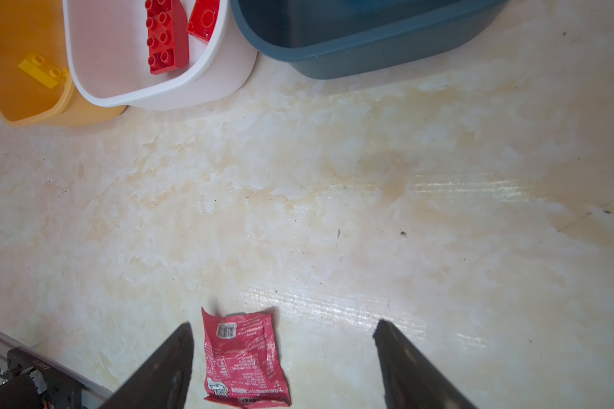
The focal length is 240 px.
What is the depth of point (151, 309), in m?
0.281
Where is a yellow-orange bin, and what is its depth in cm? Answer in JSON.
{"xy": [38, 95], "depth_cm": 30.3}
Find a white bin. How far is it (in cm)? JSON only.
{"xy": [103, 14], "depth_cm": 22.9}
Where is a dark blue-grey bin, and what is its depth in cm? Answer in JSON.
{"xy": [405, 32], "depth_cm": 10.9}
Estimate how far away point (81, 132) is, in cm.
32.3
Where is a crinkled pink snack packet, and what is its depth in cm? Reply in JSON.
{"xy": [246, 381], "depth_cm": 21.3}
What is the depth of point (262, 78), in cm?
21.2
